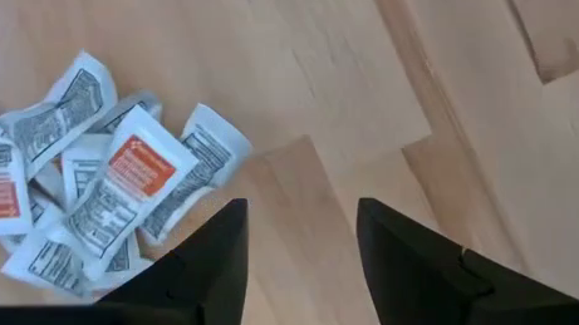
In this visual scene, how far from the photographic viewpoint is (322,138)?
6.34 inches

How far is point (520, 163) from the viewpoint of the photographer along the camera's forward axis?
0.157m

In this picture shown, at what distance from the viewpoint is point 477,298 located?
6.0cm

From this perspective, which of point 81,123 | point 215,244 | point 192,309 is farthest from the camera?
point 81,123

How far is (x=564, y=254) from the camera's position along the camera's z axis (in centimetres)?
16.0

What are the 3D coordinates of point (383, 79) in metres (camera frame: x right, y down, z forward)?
(0.036, -0.032, 0.157)

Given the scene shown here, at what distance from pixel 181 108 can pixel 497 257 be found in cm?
13.7

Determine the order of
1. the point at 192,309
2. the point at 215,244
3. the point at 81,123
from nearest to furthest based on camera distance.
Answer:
1. the point at 192,309
2. the point at 215,244
3. the point at 81,123

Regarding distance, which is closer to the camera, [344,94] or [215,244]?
[215,244]

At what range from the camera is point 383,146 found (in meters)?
0.160

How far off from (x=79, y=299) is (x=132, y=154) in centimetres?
6.7

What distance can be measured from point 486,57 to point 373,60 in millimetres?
42

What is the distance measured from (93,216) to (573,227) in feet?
0.599

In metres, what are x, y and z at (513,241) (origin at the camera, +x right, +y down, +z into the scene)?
(0.086, 0.030, 0.161)

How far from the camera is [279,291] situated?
168 mm

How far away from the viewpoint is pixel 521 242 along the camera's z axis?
0.160 metres

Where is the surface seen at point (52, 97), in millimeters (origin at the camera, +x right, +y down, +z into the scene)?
(-95, -26, 159)

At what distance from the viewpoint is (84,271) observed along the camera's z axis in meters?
0.155

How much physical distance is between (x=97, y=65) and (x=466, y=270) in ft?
0.464

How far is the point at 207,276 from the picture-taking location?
2.58 inches

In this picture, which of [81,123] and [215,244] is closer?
[215,244]

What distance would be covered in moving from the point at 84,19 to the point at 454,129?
0.504 feet

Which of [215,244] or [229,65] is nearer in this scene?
[215,244]
